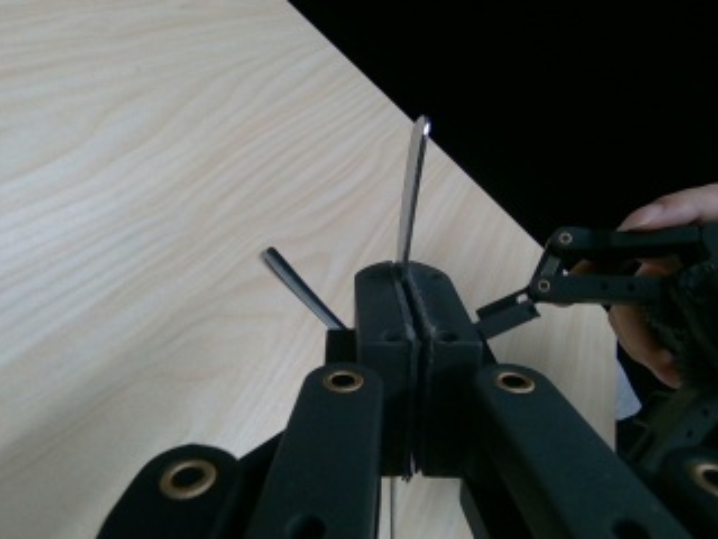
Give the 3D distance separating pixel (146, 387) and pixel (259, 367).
About 1.9 inches.
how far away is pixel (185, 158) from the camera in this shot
About 10.3 inches.
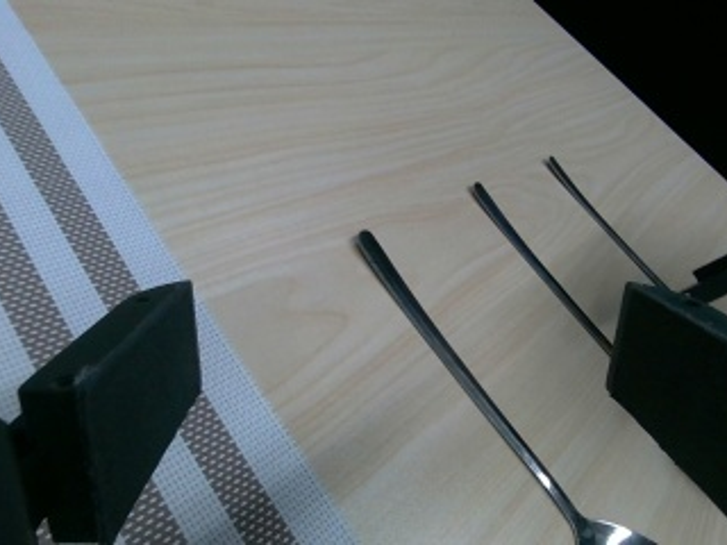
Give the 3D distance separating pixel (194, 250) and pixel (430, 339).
About 3.7 inches.
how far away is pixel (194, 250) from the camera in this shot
About 6.7 inches.
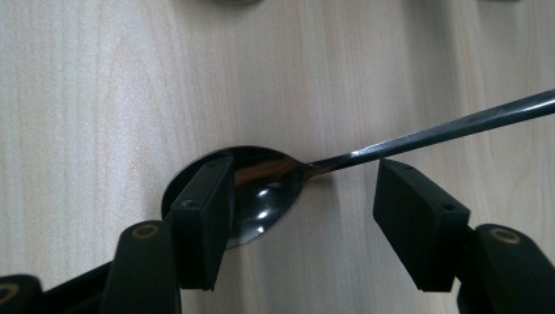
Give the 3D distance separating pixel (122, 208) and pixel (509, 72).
About 7.5 inches.
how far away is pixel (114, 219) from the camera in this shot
About 3.9 inches.
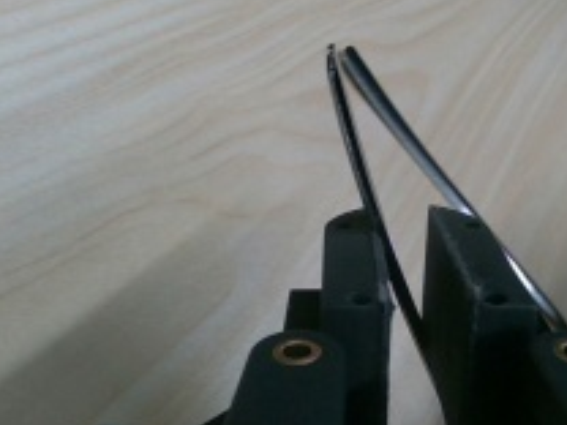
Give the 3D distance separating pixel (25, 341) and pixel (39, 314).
About 0.2 inches.
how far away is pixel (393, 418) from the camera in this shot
About 5.8 inches.
